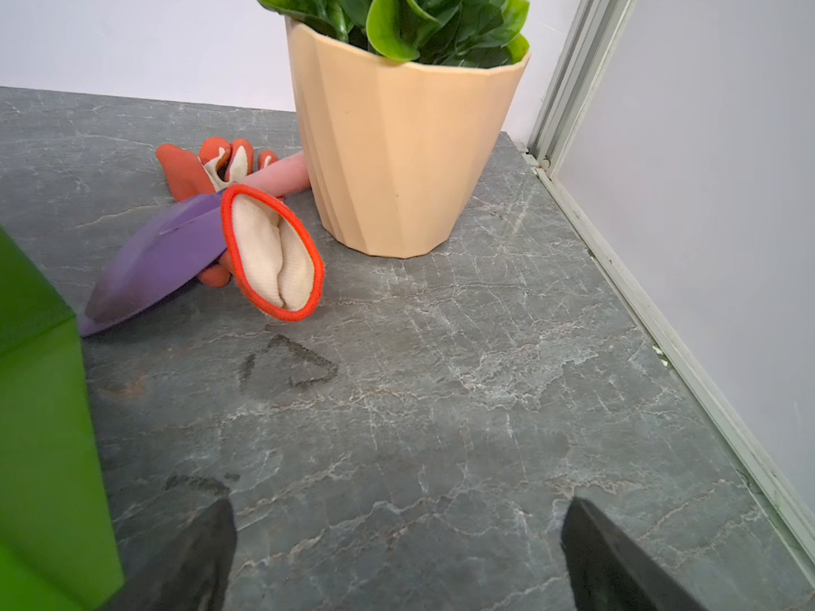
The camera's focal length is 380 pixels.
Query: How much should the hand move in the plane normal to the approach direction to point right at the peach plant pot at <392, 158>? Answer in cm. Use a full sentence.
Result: To center the peach plant pot at <392, 158> on the tool axis, the gripper moves 0.5 centimeters left and 6.6 centimeters up.
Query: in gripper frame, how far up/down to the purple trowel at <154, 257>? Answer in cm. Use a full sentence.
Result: The gripper's vertical error to the purple trowel at <154, 257>, expressed in its own frame, is 2.2 centimeters up.
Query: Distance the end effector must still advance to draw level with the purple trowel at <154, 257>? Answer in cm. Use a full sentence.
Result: Projected onto the approach axis, the distance from the fingertips to the purple trowel at <154, 257> comes to 12.8 centimeters.
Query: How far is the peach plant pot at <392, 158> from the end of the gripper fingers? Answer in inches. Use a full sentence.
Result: Measured at the fingertips, my distance to the peach plant pot at <392, 158> is 6.4 inches.
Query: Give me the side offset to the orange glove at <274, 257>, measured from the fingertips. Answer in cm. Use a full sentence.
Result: Lining my fingers up with the orange glove at <274, 257> takes a sideways move of 6.4 centimeters left.
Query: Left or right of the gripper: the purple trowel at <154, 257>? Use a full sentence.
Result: The lateral correction needed for the purple trowel at <154, 257> is to the left.
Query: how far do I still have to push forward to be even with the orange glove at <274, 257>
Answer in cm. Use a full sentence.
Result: In the gripper's forward direction, the gap from the tips to the orange glove at <274, 257> measures 11.7 centimeters.
